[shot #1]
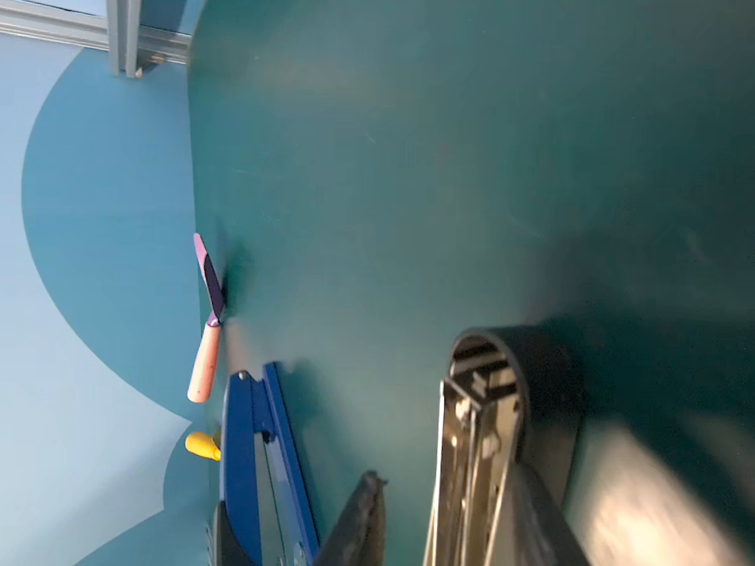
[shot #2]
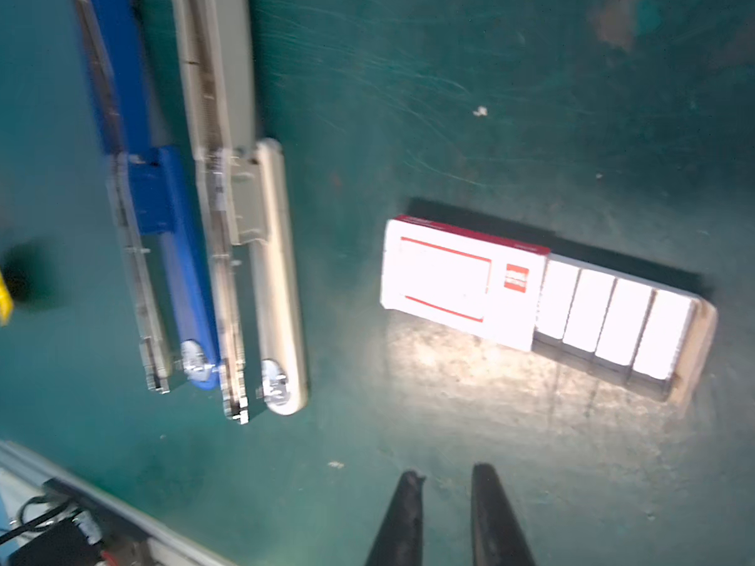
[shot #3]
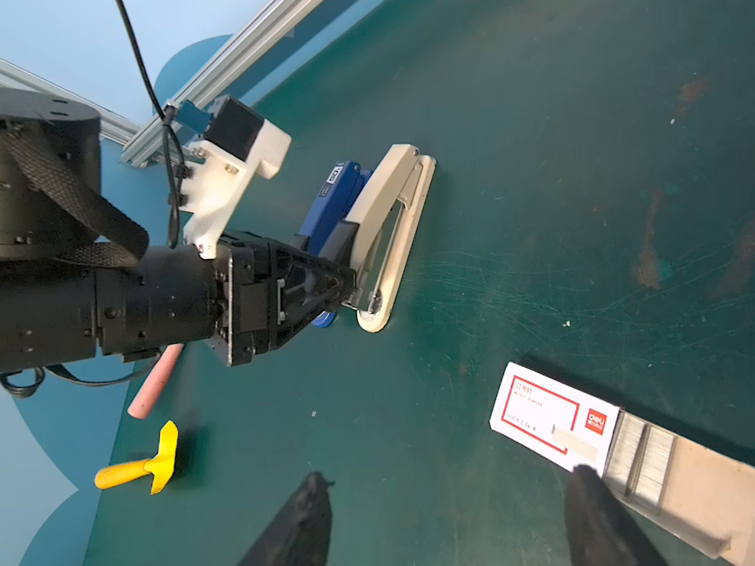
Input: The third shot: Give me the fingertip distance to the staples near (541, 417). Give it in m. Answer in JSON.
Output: {"result_m": 0.163}
